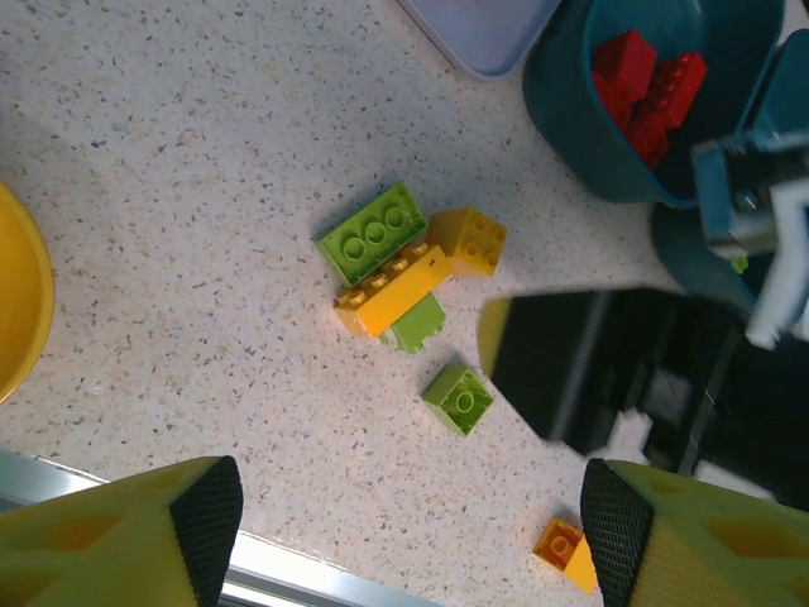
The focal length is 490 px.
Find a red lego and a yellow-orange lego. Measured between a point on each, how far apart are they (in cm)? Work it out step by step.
Red lego: at (625, 57), depth ≈ 34.8 cm
Yellow-orange lego: at (369, 306), depth ≈ 26.1 cm
Difference in the image plane ≈ 25.0 cm
Depth difference = 34.8 − 26.1 = 8.7 cm
Straight-line distance = √(difference in the image plane² + depth difference²) = √(25.0² + 8.7²) = 26.5 cm
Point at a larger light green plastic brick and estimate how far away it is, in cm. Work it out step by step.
Position in the image: (369, 239)
Opposite edges: (358, 212), (390, 257)
Apparent size = √((390 − 358)² + (257 − 212)²) = 55 px
True size ≈ 3.2 cm
Depth = focal length × true size / apparent size = 490 × 3.2 / 55 = 28.5 cm
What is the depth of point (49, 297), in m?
0.172
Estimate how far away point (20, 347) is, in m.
0.175
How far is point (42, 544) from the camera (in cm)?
6.2
